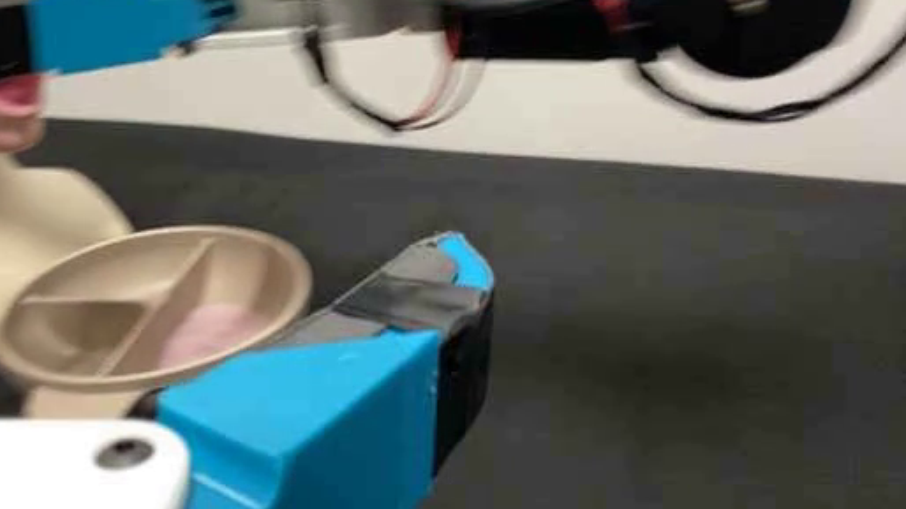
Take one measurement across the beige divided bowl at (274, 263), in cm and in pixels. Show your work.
Physical size: about 17.2 cm
Opposite edges: (11, 377), (286, 242)
Size in the image = sqrt((286 - 11)^2 + (377 - 242)^2) = 306 px
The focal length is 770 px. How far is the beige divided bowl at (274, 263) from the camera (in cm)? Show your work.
Depth = focal length * physical size / size in the image = 770 * 17.2 / 306 = 43.3 cm
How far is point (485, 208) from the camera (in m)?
0.612
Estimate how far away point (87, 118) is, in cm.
89.3
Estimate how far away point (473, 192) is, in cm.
64.1
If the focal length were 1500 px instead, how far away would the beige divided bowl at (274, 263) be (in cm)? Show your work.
Depth = focal length * physical size / size in the image = 1500 * 17.2 / 306 = 84.3 cm
